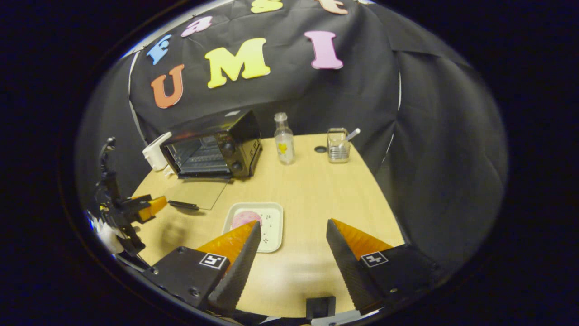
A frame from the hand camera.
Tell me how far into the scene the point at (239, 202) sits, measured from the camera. Depth: 14.3 inches.
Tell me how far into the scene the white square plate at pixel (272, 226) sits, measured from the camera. Depth: 12.1 inches.
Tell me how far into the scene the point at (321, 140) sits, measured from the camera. Depth: 24.6 inches.
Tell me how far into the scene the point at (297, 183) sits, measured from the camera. Depth: 16.7 inches.
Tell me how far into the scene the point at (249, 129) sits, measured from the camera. Depth: 18.7 inches.
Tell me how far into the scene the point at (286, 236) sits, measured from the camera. Depth: 11.2 inches.
